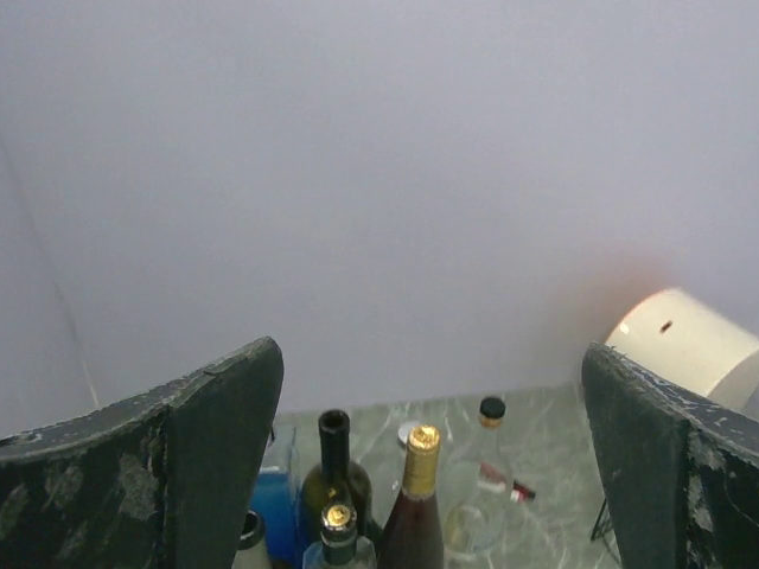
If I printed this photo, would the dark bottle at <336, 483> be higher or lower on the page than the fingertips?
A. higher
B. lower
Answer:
B.
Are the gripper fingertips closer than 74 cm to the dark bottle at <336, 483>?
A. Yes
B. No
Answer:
A.
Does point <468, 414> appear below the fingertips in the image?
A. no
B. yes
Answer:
B.
